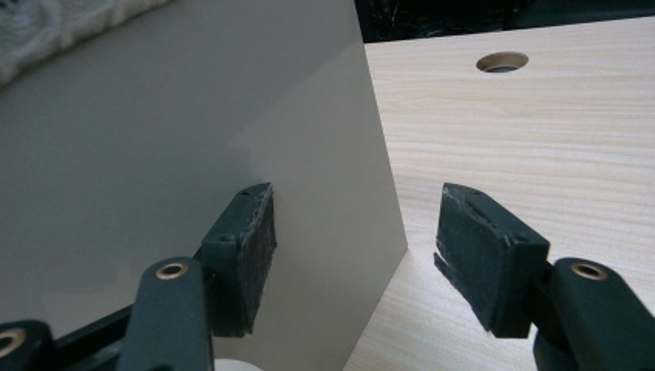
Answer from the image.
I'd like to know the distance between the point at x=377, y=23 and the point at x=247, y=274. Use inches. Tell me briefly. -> Approximately 74.9 inches.
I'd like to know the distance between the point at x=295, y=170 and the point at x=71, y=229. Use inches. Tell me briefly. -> Approximately 2.9 inches.
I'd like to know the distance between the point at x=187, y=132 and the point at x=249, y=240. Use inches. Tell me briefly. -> Approximately 1.7 inches.
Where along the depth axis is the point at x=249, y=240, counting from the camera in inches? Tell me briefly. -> About 2.8 inches.
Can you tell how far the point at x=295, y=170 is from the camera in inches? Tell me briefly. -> Somewhere near 5.1 inches.
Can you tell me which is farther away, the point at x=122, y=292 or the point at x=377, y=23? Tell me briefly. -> The point at x=377, y=23 is the farther one.
